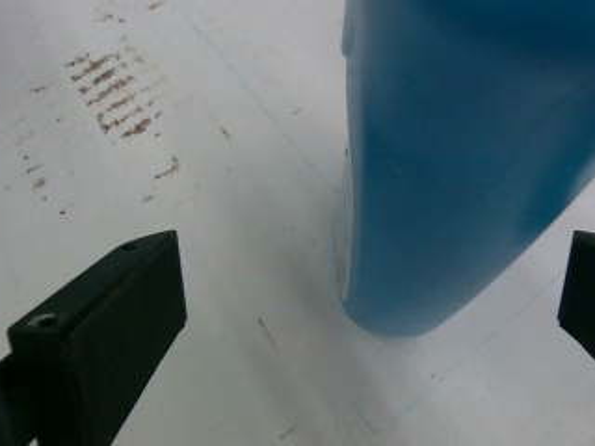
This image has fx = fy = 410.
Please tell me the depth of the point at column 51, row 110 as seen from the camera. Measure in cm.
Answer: 23.4 centimeters.
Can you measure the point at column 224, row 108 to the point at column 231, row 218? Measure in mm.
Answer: 67 millimeters.
